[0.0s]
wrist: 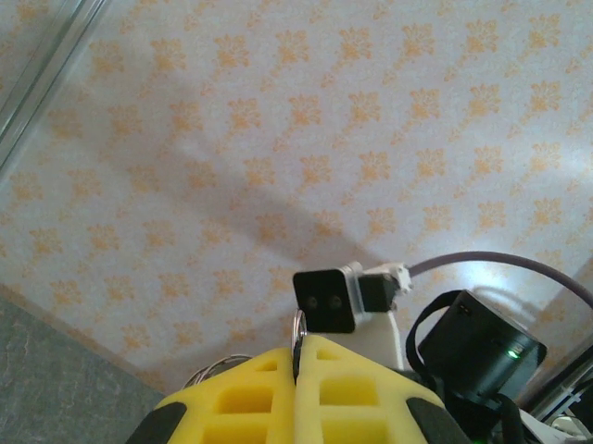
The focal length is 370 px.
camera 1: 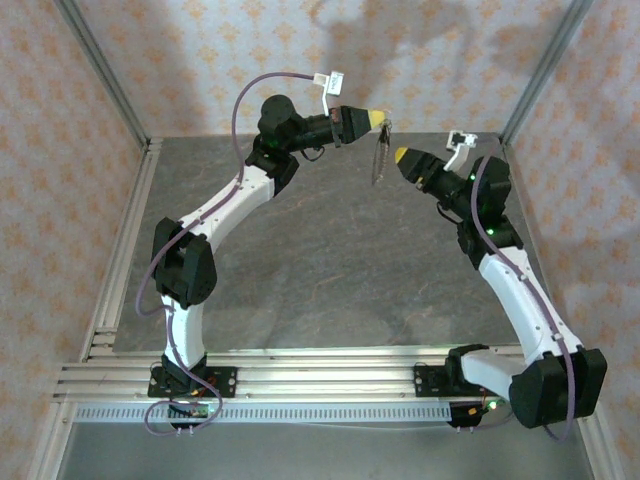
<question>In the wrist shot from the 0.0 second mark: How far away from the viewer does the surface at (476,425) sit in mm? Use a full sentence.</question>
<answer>The photo places the surface at (476,425) at a depth of 260 millimeters.</answer>
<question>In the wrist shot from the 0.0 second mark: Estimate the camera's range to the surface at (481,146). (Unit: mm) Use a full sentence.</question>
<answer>The z-distance from the camera to the surface at (481,146) is 592 millimeters.</answer>
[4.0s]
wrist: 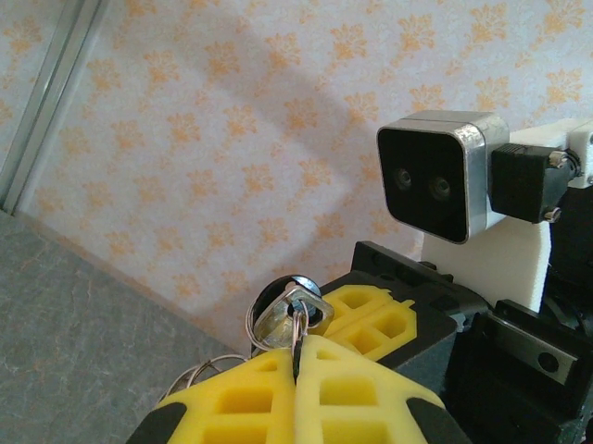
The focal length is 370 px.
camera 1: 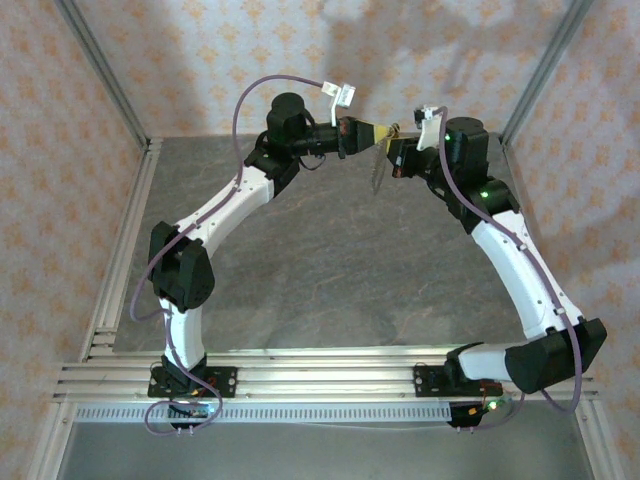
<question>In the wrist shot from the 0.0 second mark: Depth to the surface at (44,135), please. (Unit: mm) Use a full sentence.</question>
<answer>In camera coordinates, the surface at (44,135) has a depth of 569 millimeters.</answer>
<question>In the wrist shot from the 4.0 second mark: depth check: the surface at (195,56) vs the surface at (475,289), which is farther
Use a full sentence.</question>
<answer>For the surface at (195,56) versus the surface at (475,289), the deeper object is the surface at (195,56).</answer>
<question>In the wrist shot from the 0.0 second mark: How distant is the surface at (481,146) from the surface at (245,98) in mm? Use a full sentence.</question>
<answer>Measured point to point, the surface at (245,98) and the surface at (481,146) are 390 millimeters apart.</answer>
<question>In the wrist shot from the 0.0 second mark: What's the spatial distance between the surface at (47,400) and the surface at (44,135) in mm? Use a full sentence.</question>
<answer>Taking depth into account, the surface at (47,400) and the surface at (44,135) are 392 millimeters apart.</answer>
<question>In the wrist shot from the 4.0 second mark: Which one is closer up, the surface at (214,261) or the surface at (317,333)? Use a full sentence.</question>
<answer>Checking the surface at (214,261) against the surface at (317,333), the one with less depth is the surface at (317,333).</answer>
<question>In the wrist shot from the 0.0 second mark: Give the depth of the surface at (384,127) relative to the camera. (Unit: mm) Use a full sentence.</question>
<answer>The camera sees the surface at (384,127) at a depth of 582 millimeters.</answer>
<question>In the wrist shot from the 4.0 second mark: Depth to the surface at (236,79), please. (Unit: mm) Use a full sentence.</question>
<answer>Along the camera's viewing axis, the surface at (236,79) is 550 millimeters out.</answer>
